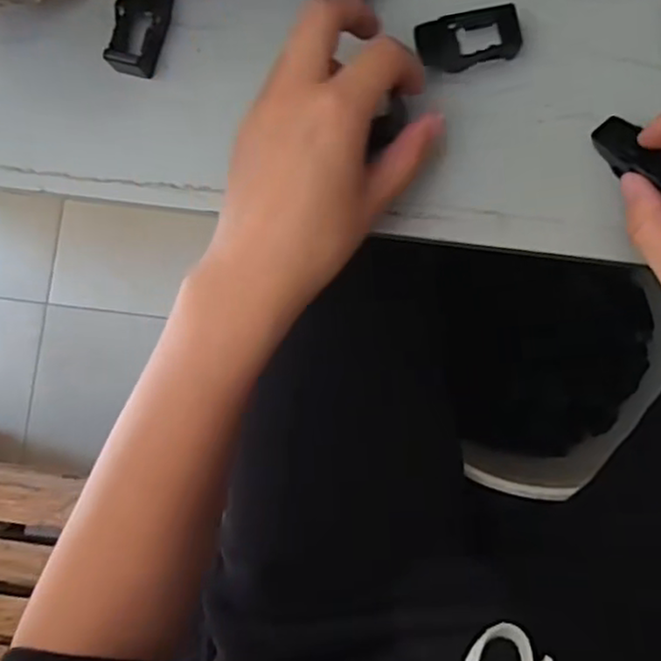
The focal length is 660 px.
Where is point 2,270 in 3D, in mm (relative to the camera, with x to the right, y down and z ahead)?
(-460, -86, 924)

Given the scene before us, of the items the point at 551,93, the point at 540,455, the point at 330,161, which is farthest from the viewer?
the point at 540,455

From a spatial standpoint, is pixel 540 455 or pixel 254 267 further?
pixel 540 455

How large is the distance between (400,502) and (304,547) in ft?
0.239

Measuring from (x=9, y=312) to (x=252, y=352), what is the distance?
781mm

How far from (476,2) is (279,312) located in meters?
0.189

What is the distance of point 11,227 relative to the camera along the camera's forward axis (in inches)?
36.33

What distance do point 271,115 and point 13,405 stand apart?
82.7 cm

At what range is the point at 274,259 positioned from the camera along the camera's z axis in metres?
0.264

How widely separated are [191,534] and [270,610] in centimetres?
16.9

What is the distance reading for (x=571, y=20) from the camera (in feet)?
1.009

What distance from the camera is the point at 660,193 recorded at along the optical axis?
0.280 meters

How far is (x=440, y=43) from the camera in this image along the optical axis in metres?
0.315

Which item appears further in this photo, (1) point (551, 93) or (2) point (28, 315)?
(2) point (28, 315)

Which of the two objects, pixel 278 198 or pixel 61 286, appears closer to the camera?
pixel 278 198

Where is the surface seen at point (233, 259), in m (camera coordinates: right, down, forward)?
(-0.039, -0.030, 0.268)

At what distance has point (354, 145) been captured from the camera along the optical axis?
0.850 ft

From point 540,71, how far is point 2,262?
0.835m

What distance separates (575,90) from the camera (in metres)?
0.305

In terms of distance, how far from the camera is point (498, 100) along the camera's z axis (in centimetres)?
31.1

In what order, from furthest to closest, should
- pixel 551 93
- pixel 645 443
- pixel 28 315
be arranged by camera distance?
pixel 28 315 > pixel 645 443 > pixel 551 93

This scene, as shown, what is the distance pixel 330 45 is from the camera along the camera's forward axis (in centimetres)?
26.3

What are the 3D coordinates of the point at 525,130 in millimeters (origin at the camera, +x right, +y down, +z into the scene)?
(94, -97, 309)
